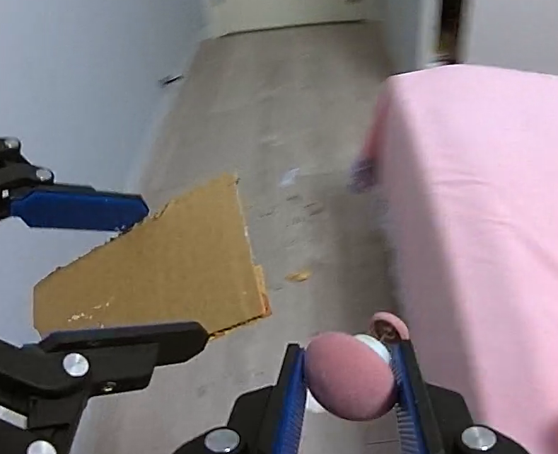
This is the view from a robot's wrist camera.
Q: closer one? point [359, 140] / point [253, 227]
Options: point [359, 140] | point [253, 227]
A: point [253, 227]
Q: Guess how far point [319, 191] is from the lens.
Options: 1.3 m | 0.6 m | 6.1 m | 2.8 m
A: 1.3 m
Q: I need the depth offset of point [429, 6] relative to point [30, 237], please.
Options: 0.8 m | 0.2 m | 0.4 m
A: 0.4 m
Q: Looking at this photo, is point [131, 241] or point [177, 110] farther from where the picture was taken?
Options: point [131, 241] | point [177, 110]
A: point [177, 110]
